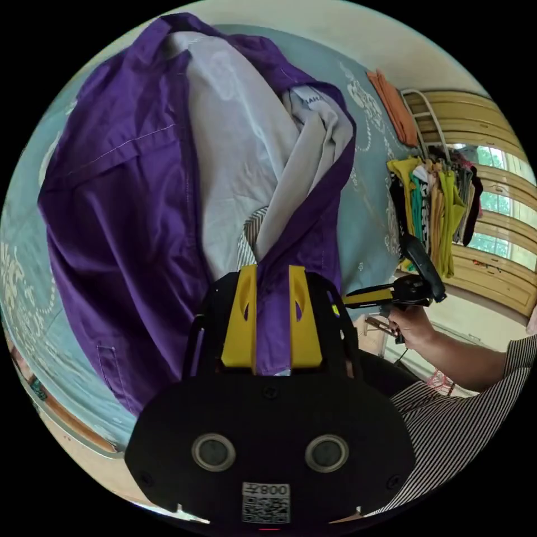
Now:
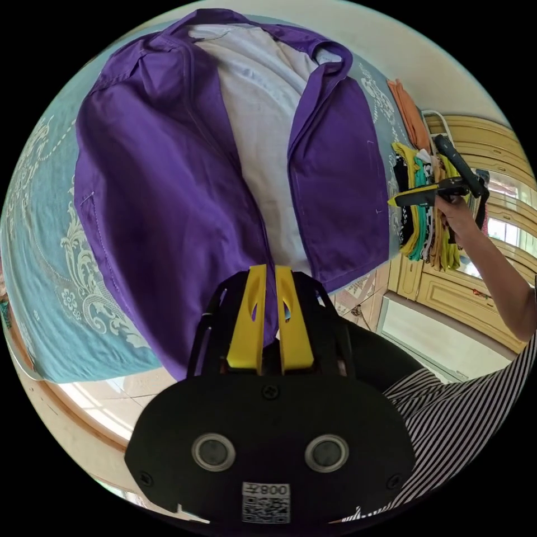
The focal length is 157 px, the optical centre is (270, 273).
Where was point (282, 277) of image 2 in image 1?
moved
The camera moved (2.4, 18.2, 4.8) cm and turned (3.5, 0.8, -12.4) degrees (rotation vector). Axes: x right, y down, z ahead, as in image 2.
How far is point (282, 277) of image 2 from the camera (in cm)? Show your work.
In image 1: it moved, so can't triangulate
Estimated depth ≈ 11.1 cm
